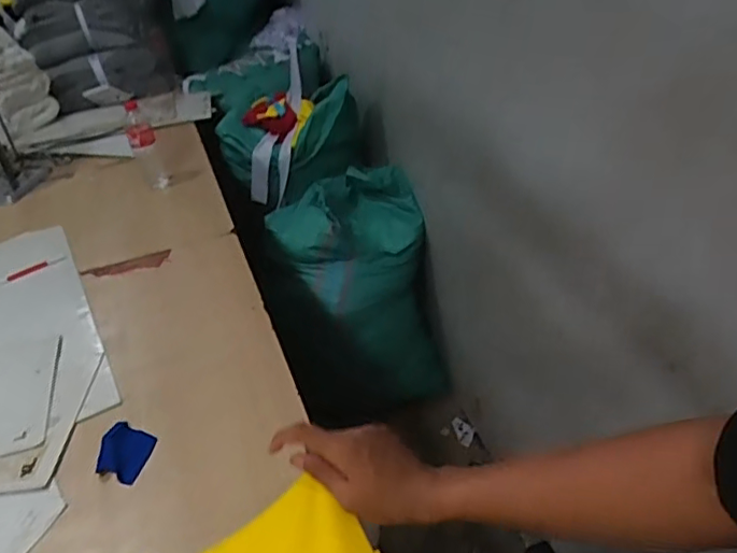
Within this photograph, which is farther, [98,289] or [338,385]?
[338,385]

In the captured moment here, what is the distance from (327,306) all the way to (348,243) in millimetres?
189

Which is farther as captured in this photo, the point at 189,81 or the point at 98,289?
the point at 189,81

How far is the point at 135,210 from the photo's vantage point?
5.129 feet

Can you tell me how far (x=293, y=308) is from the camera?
175.6 cm

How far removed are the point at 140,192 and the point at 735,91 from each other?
139.3cm

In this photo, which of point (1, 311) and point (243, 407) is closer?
point (243, 407)

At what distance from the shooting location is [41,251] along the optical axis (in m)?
1.35

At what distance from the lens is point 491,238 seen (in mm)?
1732

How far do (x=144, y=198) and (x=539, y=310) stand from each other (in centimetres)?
102.6

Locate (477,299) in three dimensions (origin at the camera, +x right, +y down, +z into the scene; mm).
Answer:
(326, 69, 1847)

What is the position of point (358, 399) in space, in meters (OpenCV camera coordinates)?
(-0.029, 0.371, 1.853)

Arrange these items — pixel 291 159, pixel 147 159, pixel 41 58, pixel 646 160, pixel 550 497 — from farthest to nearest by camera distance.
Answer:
pixel 41 58 > pixel 291 159 > pixel 147 159 > pixel 646 160 > pixel 550 497

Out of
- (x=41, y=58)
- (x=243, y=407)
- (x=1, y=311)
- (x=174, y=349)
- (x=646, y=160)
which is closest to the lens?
(x=646, y=160)

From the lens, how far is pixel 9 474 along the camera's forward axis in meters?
0.88

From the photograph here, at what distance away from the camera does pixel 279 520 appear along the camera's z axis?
0.57 m

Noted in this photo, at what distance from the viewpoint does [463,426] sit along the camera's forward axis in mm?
1856

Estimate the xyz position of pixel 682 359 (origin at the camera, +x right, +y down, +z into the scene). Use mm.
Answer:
(440, 117, 862)

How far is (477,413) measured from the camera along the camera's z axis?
1903 mm

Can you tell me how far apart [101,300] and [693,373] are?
103.9 centimetres

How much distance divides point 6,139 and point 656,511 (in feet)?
6.07

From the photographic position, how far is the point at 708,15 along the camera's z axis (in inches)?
19.05

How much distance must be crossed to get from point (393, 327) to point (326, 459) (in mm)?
1294
